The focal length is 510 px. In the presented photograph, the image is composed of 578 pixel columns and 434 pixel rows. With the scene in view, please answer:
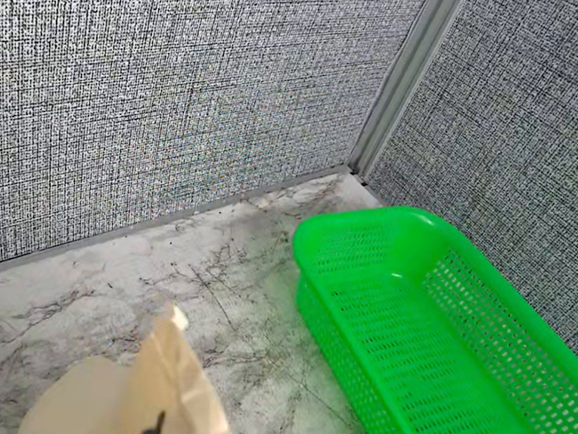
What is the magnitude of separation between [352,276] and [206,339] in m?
0.243

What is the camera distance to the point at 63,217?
615mm

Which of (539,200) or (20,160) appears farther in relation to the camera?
(539,200)

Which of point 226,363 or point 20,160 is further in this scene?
point 226,363

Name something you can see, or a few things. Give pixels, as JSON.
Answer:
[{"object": "green mesh basket", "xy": [477, 409]}]

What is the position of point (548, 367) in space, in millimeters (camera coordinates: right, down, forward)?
(276, 154, 688)

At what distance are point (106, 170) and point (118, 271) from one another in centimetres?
12.2

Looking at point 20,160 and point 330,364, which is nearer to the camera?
point 20,160

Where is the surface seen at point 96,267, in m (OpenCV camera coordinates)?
(-0.241, 0.061, 0.606)

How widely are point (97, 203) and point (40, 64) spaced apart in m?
0.219

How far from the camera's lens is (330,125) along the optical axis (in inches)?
35.02

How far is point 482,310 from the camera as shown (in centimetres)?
74.3

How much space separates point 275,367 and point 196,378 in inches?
21.71

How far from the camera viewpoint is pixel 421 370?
2.313 feet

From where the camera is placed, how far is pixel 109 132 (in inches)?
22.99

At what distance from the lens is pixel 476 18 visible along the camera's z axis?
0.823 m

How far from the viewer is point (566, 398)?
0.674 m

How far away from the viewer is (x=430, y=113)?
913 millimetres
